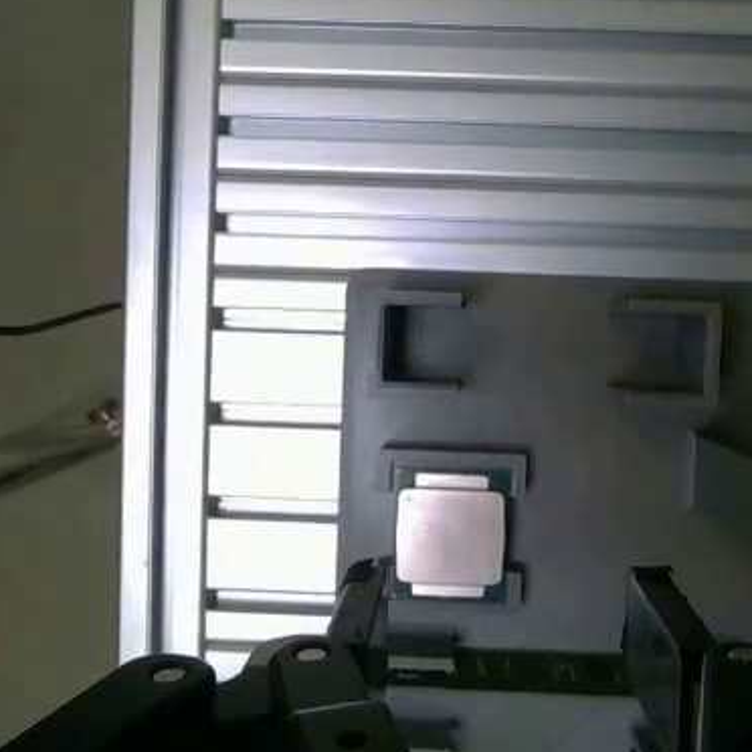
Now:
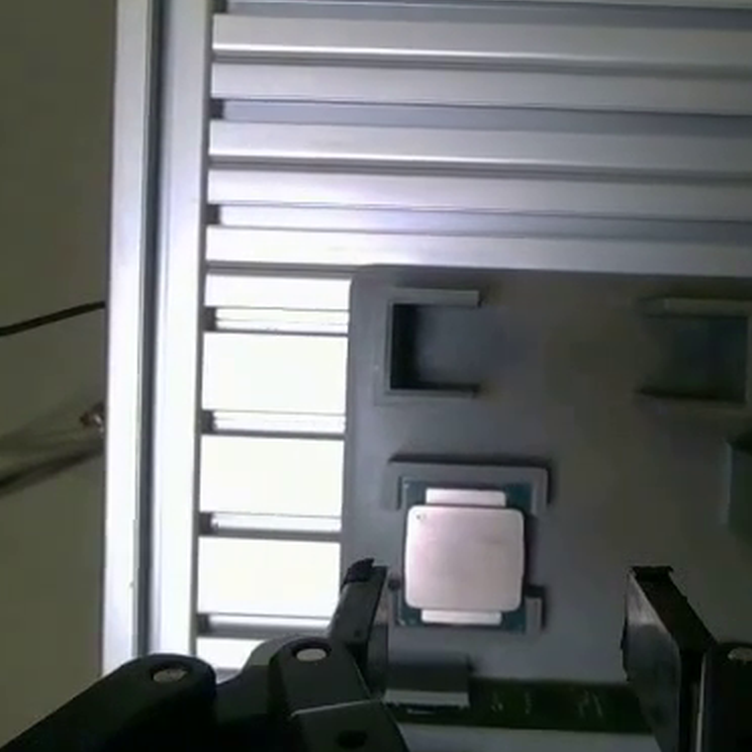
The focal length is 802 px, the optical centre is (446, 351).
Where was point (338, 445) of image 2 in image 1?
[335, 434]
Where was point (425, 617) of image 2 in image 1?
[415, 590]
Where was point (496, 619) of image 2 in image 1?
[479, 592]
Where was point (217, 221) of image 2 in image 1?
[224, 229]
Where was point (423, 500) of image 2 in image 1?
[413, 483]
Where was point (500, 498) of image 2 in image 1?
[483, 482]
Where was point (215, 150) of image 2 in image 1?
[223, 164]
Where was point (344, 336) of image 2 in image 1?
[341, 334]
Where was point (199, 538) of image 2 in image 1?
[207, 520]
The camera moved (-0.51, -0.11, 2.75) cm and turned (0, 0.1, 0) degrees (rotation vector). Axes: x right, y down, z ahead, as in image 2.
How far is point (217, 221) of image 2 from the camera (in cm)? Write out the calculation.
Match in image 1: (224, 229)
Lens distortion: small
Without the rotation = (224, 229) rotated by (0, -0.1, 0) degrees = (222, 229)
Disparity in y = 229 - 221 = 8 px, too small to triangulate
Depth: about 30.4 cm
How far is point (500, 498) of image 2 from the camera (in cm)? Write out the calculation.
Match in image 1: (483, 482)
Lens distortion: small
Without the rotation = (483, 482) rotated by (0, -0.1, 0) degrees = (482, 482)
Disparity in x = 482 - 500 = -18 px
Pixels from centre = 482 - 446 = 36 px
Depth = (focal length * move right - pixels from centre * move ahead) / disparity = (802 * (-0.51) - 36 * 2.75) / (-18) = (-409.02 - 99) / (-18) = -508.02 / (-18) = 28.2 cm
